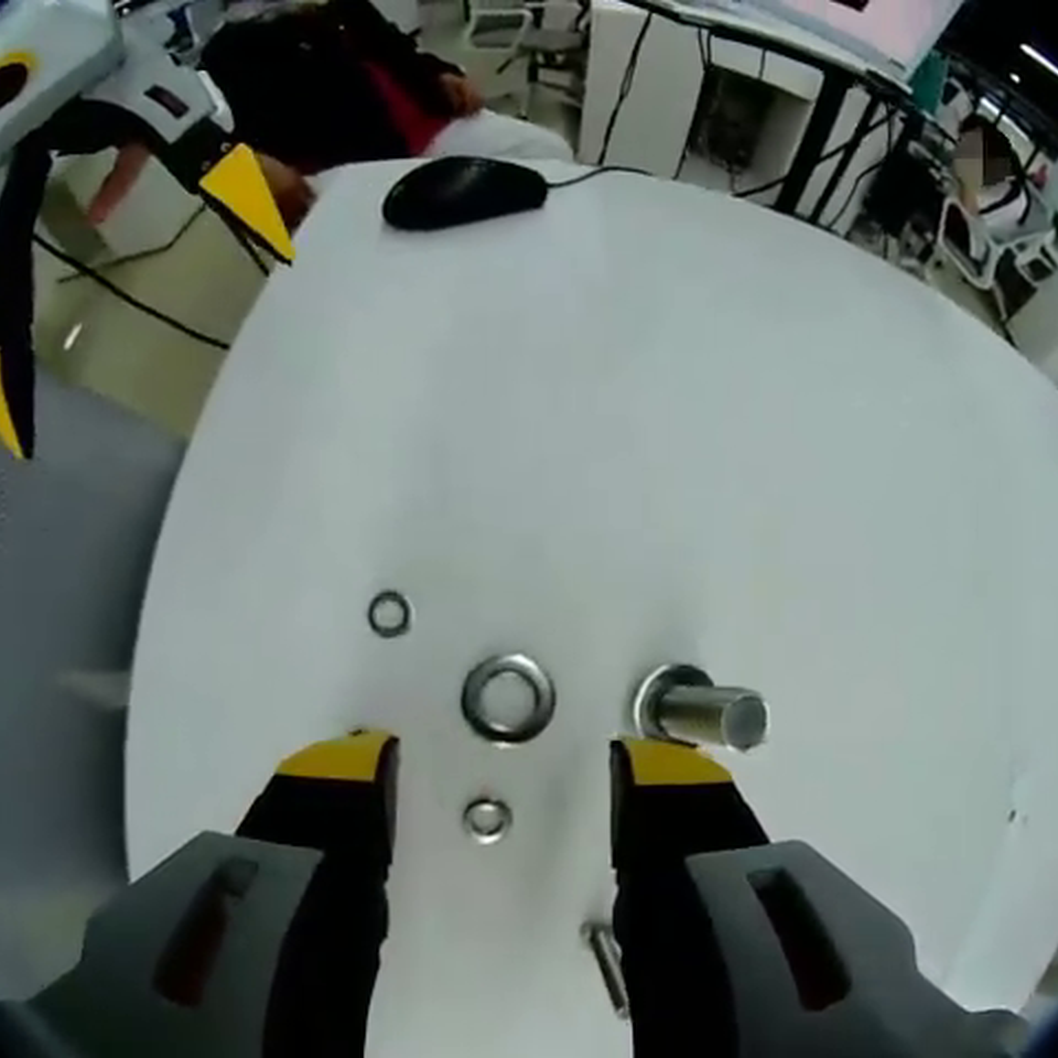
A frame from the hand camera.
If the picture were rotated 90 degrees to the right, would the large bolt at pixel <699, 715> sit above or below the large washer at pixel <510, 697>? below
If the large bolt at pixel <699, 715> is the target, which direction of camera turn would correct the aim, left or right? right
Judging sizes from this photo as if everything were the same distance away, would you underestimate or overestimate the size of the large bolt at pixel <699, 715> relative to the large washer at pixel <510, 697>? overestimate
